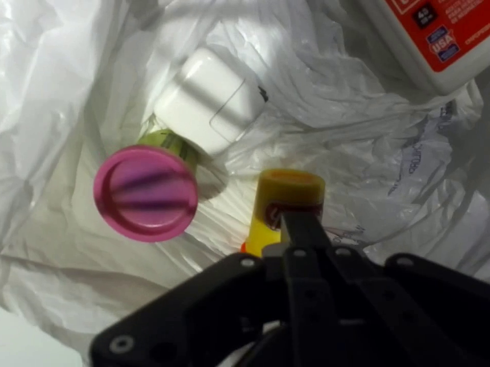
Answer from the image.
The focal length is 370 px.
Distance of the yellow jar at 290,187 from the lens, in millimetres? About 180 mm
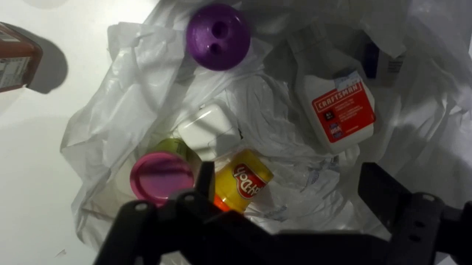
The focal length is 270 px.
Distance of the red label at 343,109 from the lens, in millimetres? About 232 mm
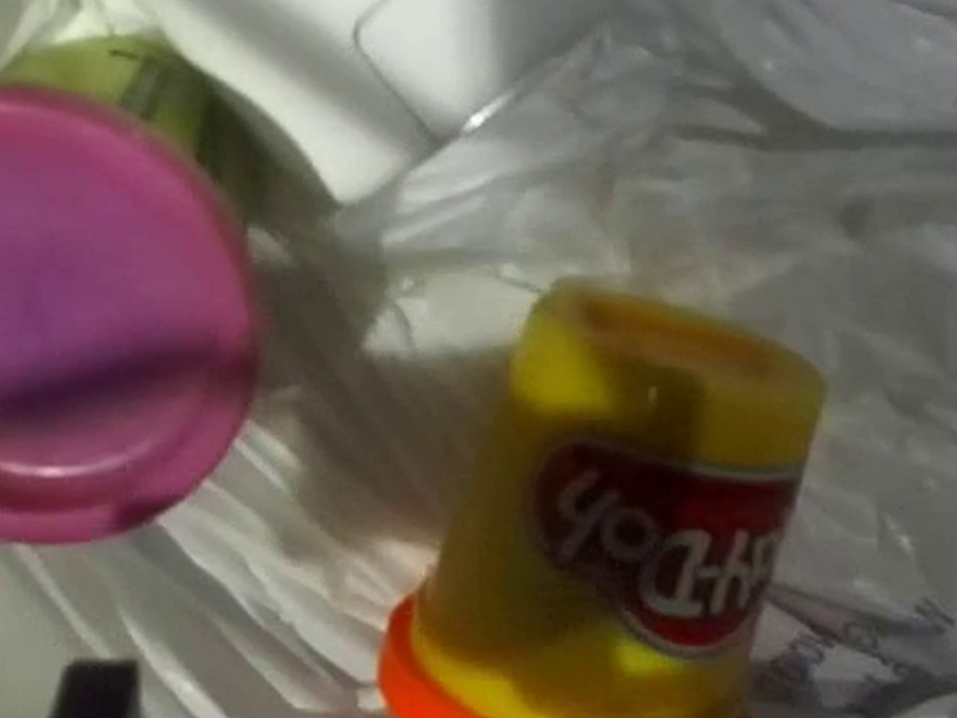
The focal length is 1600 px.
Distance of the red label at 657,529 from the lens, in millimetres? About 174 mm
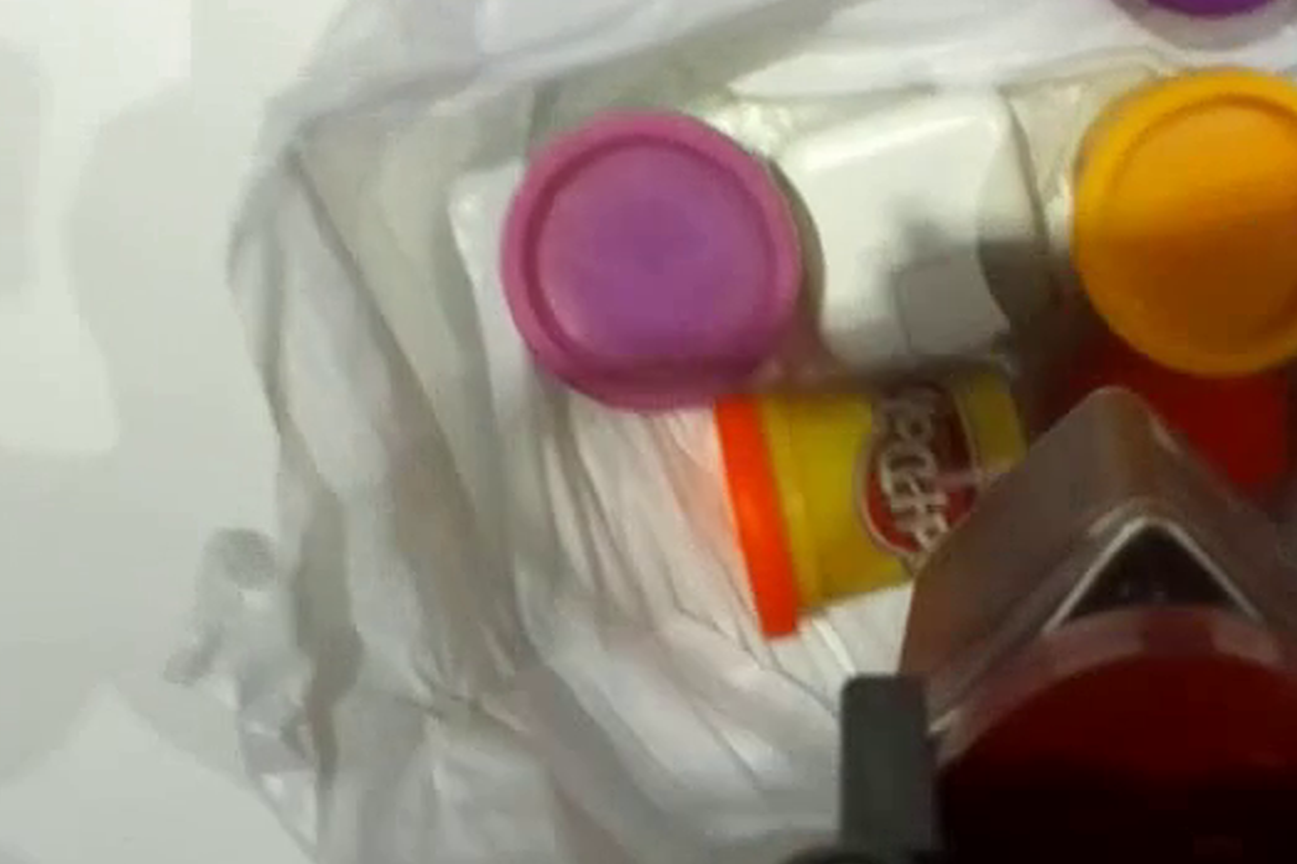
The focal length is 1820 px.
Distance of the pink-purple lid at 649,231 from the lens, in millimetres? About 308 mm
